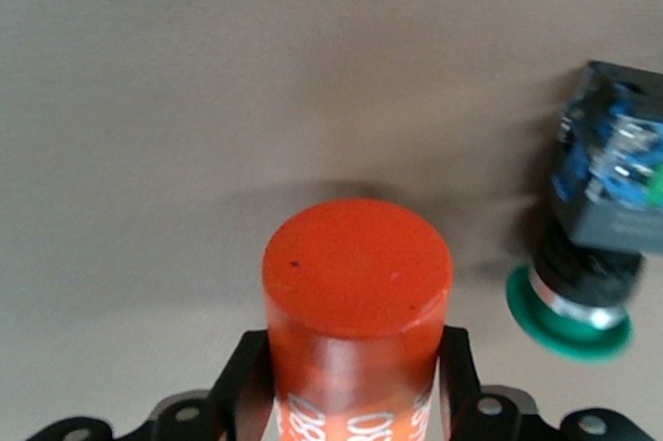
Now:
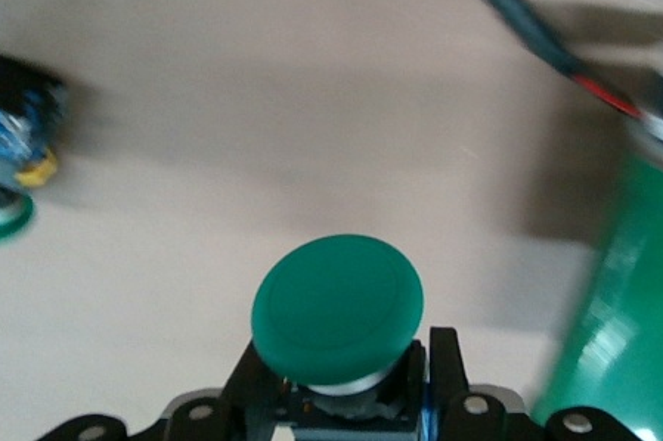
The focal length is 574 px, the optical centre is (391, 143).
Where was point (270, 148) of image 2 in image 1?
out of view
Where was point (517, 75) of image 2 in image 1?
out of view
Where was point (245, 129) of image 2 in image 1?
out of view
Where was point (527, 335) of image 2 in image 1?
out of view
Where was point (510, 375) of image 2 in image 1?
out of view
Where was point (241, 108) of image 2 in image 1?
out of view
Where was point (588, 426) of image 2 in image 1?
on the gripper
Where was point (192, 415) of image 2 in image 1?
on the gripper
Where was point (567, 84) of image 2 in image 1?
out of view
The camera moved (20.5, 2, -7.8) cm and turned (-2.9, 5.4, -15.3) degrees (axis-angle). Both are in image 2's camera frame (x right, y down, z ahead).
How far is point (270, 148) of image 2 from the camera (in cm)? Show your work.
Match in image 1: out of view, so can't triangulate
Estimated depth ≈ 24.6 cm
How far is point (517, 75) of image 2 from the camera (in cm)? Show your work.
Match in image 1: out of view, so can't triangulate
Estimated depth ≈ 21.6 cm
